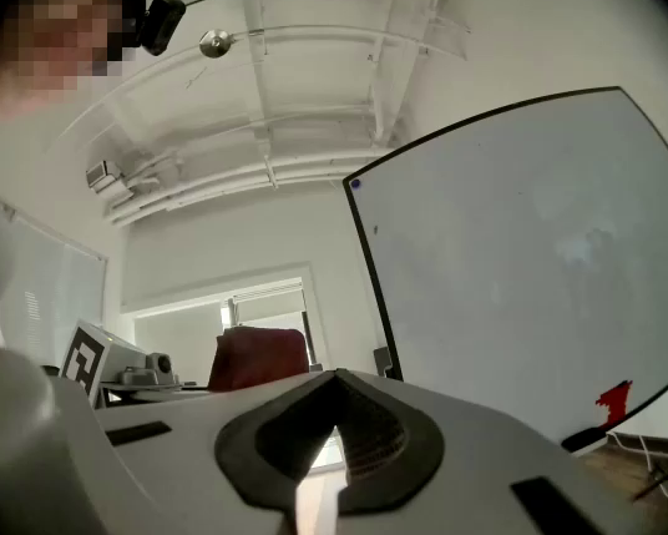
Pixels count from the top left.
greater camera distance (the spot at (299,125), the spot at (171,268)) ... the spot at (299,125)
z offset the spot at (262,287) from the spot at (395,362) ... 1.294 meters
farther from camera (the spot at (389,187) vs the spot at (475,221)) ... the spot at (389,187)
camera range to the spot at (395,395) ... 0.073 meters
